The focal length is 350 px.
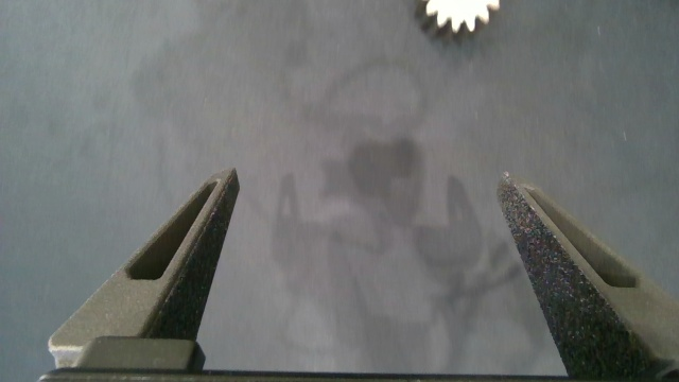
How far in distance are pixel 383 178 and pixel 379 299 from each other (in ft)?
0.26

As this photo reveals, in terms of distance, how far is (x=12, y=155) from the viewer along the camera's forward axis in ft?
0.72

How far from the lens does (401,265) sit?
0.715 ft

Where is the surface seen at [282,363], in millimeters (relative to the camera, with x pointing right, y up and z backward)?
(-38, -115, -229)

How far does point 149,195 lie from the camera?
219mm

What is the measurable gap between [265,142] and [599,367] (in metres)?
0.18

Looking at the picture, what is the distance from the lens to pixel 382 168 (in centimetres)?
21.1

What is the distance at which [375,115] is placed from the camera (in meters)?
0.21

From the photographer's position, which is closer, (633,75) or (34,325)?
(633,75)

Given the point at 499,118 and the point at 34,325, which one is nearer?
the point at 499,118

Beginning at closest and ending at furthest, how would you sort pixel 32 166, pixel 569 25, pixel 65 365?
1. pixel 65 365
2. pixel 569 25
3. pixel 32 166

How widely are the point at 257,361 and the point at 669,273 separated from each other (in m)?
0.27

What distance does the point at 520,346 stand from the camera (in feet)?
0.72

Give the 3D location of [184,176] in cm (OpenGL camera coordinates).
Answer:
(-9.8, 0.9, -21.7)

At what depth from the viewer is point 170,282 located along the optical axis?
7.6cm

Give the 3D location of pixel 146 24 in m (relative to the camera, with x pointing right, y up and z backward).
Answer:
(-0.117, 0.101, -0.207)

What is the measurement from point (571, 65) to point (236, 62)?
0.652ft

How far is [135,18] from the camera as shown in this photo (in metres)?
0.21

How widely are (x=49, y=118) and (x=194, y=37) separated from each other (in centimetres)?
10.7

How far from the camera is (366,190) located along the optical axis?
0.21 meters

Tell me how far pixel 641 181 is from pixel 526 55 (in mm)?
103

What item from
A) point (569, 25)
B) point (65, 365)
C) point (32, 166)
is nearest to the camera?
point (65, 365)

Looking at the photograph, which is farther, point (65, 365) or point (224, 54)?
point (224, 54)
